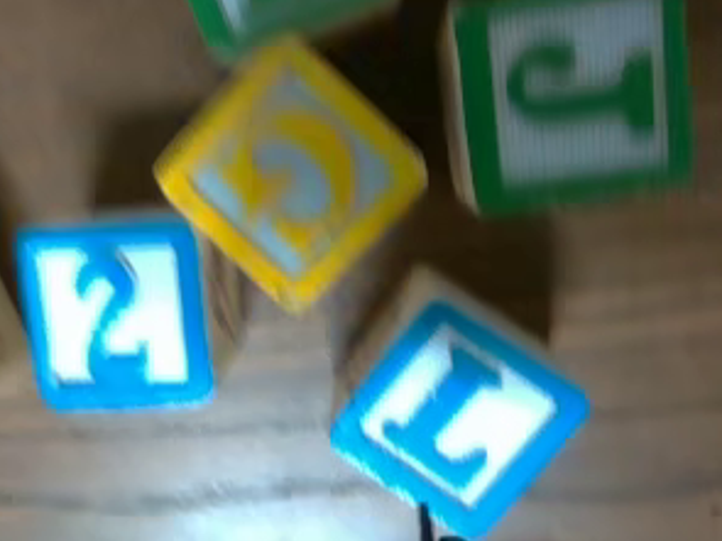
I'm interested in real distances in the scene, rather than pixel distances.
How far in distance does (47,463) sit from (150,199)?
61 mm

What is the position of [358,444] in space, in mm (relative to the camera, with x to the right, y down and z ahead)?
(-1, 28, 126)

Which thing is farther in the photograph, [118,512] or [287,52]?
[118,512]

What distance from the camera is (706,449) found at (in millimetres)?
157

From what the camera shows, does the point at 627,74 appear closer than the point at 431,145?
Yes

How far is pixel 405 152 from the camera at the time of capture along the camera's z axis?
0.391 ft

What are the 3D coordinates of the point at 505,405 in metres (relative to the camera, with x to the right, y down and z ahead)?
(0.022, 0.021, 0.125)

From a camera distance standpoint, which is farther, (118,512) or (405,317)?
(118,512)

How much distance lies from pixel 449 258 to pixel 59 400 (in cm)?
7.4

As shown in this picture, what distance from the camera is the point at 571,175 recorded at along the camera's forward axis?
11.9 cm

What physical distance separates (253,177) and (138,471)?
7.5 cm

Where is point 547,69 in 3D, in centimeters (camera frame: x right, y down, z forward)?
(2.5, -2.8, 11.7)

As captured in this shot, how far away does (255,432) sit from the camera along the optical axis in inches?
6.21

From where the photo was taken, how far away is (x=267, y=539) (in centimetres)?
16.2

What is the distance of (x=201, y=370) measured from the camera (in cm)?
12.4

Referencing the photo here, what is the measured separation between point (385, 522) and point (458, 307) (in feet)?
0.197

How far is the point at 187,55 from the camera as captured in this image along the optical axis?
146mm

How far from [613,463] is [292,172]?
87 millimetres

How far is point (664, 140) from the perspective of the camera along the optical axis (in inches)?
4.67

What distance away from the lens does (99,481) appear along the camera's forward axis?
16.0cm

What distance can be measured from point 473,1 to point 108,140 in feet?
0.237
